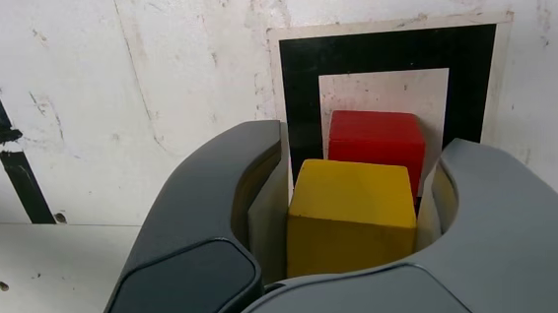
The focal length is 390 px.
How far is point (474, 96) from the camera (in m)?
0.182
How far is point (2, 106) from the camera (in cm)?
22.7
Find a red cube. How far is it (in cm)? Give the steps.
Location: (364, 136)
Edge pixels: (329, 142), (423, 158)
Span in the image = sqrt((423 - 329)**2 + (158 - 142)**2) = 95 px
Actual span ~ 3.9 cm
Distance = focal length * actual span / span in the image = 390 * 3.9 / 95 = 16.0 cm
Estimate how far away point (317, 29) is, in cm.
17.9
